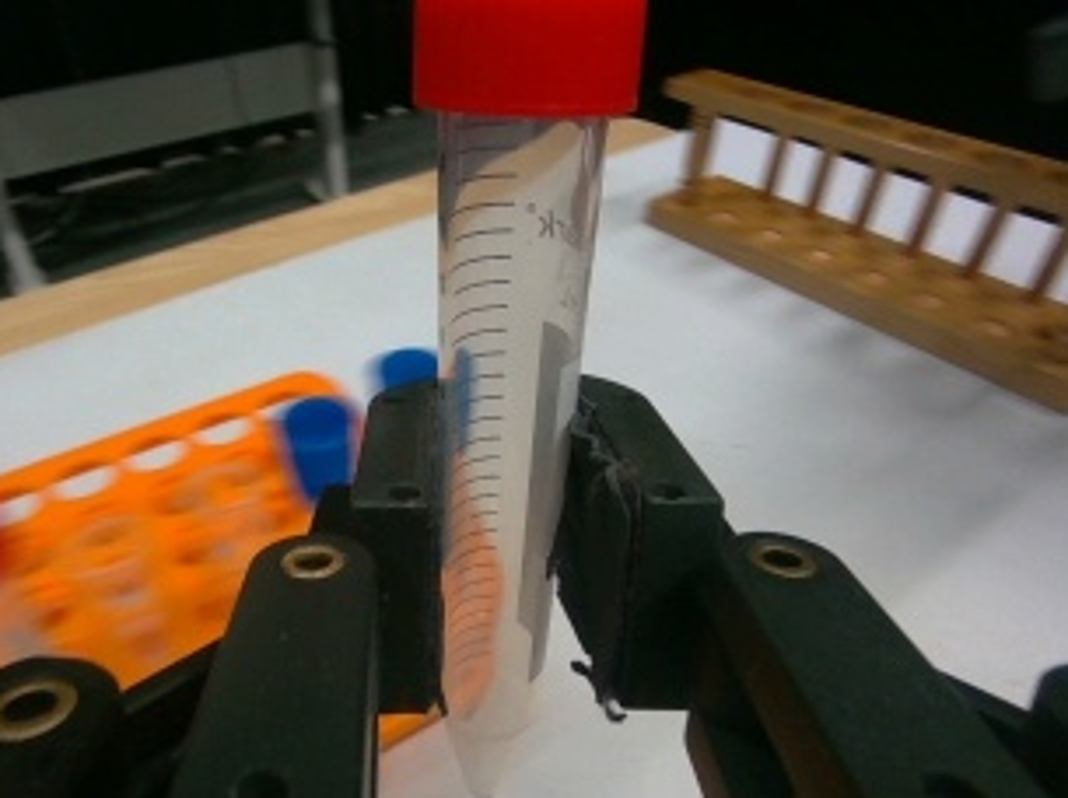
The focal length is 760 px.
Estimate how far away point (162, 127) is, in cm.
164.0
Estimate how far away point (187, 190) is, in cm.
201.3
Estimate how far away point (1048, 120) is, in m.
0.816
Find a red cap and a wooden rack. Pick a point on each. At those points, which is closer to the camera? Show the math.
Red cap: at (519, 57), depth ~ 5.9 cm
Wooden rack: at (1041, 344), depth ~ 34.0 cm
Compare the depths: 5.9 < 34.0
Closer: red cap
